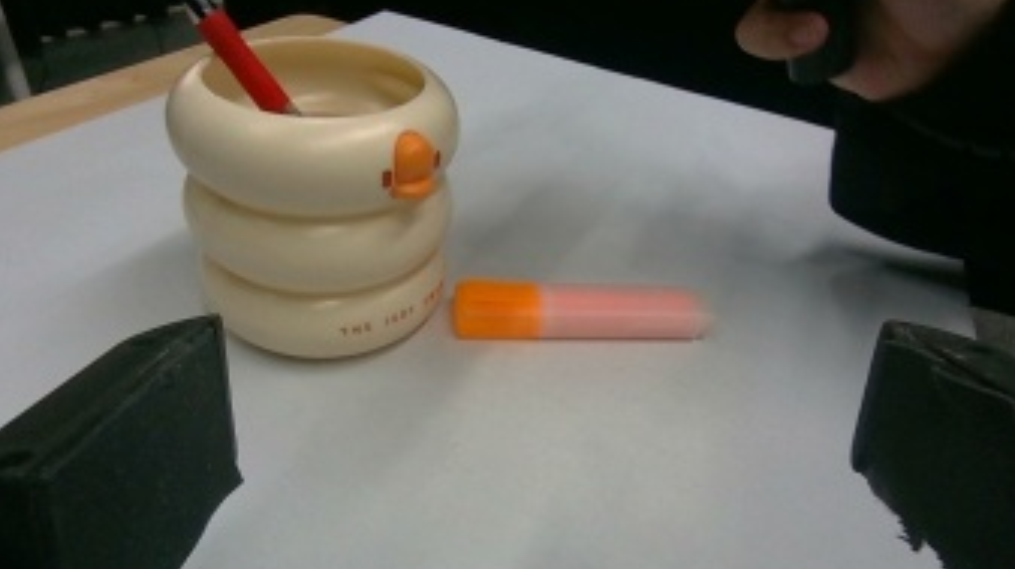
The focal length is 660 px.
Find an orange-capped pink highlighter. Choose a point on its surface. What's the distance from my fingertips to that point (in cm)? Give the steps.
Where the fingertips would meet: at (537, 363), depth ≈ 11.4 cm
Orange-capped pink highlighter: at (579, 311), depth ≈ 28.3 cm
Ahead = object depth − fingertip depth = 28.3 − 11.4 = 16.9 cm
Right of the fingertips ≈ 3.3 cm
Down from the fingertips ≈ -1.1 cm
Total distance = √(ahead² + right² + down²) = √(16.9² + 3.3² + (-1.1)²) = 17.3 cm
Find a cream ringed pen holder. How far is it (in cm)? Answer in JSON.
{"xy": [314, 197], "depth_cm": 21.0}
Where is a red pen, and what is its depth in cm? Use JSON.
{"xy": [239, 58], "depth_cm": 22.4}
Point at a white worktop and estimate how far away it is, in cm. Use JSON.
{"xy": [567, 531], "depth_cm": 21.5}
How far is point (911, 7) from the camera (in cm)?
23.1
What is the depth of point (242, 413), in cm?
23.7
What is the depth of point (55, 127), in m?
0.427
